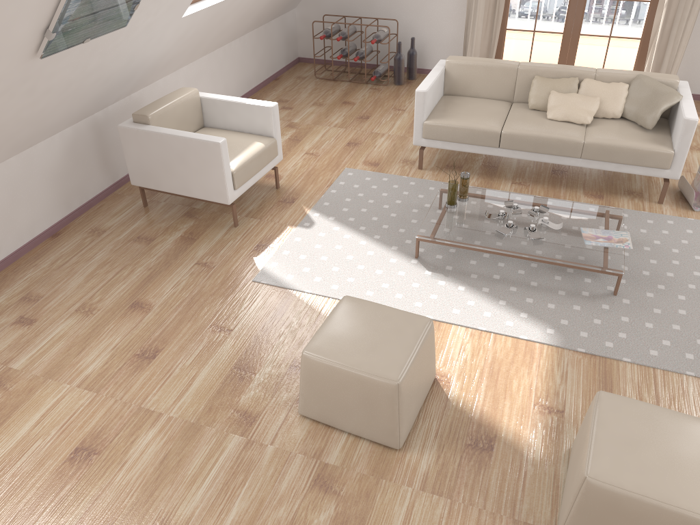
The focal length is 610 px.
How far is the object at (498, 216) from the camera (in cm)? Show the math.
Endpoints: (485, 215), (507, 215)
True size ≈ 14.2 cm
Size in pixels = 507 − 485 = 22 px
Depth = focal length × true size ÷ size in pixels = 610 × 14.2 ÷ 22 = 393.7 cm
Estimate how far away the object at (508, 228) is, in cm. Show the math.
Endpoints: (495, 230), (516, 230)
True size ≈ 12.4 cm
Size in pixels = 516 − 495 = 21 px
Depth = focal length × true size ÷ size in pixels = 610 × 12.4 ÷ 21 = 360.2 cm
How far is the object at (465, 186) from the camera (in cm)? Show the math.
Endpoints: (465, 171), (462, 200)
True size ≈ 19.0 cm
Size in pixels = √((465 − 462)² + (200 − 171)²) = 29 px
Depth = focal length × true size ÷ size in pixels = 610 × 19.0 ÷ 29 = 399.7 cm
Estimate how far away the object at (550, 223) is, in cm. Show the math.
Endpoints: (539, 220), (562, 227)
True size ≈ 14.8 cm
Size in pixels = √((562 − 539)² + (227 − 220)²) = 24 px
Depth = focal length × true size ÷ size in pixels = 610 × 14.8 ÷ 24 = 376.2 cm
